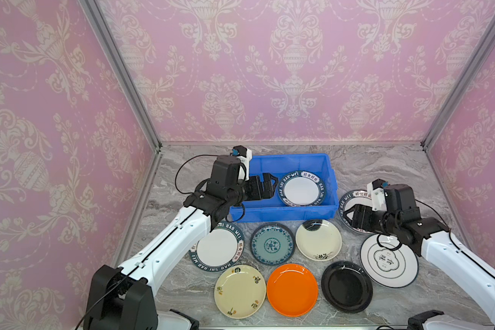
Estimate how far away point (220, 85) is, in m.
1.049
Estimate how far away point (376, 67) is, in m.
0.986
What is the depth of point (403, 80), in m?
1.029
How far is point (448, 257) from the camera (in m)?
0.531
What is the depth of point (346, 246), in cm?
93.7
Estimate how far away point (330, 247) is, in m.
0.923
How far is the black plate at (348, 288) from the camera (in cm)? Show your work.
Edge pixels: (321, 288), (374, 288)
True span ≈ 15.5 cm
Span in pixels = 374 - 321 = 53 px
Focal length ≈ 280 px
Depth = focal length × true span / span in pixels = 280 × 15.5 / 53 = 81.9 cm
